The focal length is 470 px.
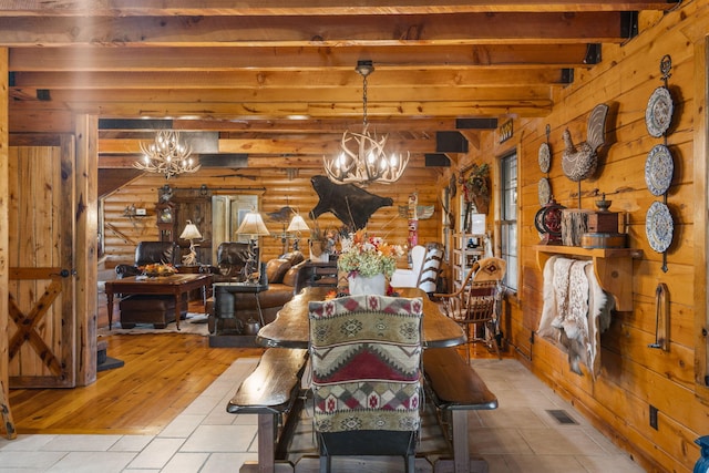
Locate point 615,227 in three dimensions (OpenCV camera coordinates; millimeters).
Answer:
(1461, -50, 2648)

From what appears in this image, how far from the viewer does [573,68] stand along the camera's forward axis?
3.38 meters

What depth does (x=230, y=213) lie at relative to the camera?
407 inches

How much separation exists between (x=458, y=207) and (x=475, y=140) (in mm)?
1669

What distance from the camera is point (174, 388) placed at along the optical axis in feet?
12.5

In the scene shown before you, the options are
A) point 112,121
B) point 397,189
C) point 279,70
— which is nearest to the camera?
point 279,70

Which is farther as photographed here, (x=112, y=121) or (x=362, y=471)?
(x=112, y=121)

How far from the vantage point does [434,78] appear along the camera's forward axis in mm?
3803

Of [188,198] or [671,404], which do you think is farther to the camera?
[188,198]

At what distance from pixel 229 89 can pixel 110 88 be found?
0.94 m

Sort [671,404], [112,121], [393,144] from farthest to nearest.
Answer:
1. [393,144]
2. [112,121]
3. [671,404]

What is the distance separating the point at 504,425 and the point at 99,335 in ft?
16.0

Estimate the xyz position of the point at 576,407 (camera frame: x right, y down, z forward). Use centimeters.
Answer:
(156, 120, 333)

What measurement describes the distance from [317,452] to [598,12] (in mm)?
2872

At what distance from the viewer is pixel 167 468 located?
2.50 metres

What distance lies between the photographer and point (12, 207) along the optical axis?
3766mm

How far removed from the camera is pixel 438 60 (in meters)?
3.25

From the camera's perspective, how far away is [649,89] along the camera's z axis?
2469 mm

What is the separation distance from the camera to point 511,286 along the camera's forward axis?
534cm

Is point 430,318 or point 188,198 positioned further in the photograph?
point 188,198

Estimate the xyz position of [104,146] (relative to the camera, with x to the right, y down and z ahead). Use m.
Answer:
(-3.88, -1.40, 7.36)

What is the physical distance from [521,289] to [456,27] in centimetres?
271

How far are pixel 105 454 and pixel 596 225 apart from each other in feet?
9.95
